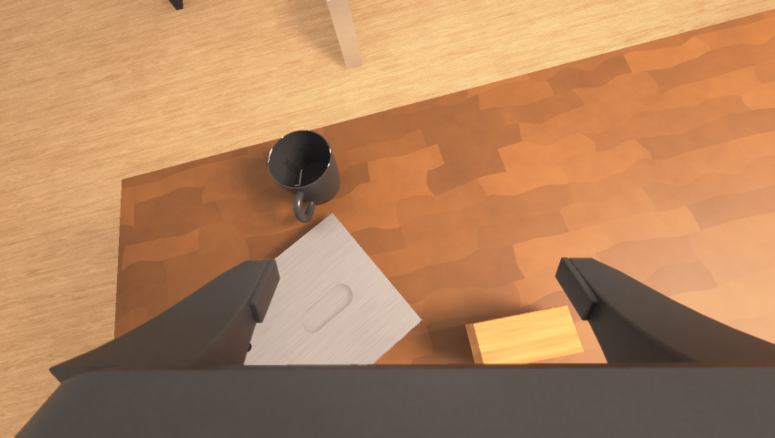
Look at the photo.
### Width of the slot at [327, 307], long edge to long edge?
25 millimeters

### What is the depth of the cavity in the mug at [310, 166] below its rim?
62 millimeters

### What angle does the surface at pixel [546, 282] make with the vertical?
90 degrees

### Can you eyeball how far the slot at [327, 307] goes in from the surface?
4 millimeters

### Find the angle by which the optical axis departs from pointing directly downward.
19 degrees

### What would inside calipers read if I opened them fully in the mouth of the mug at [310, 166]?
69 millimeters

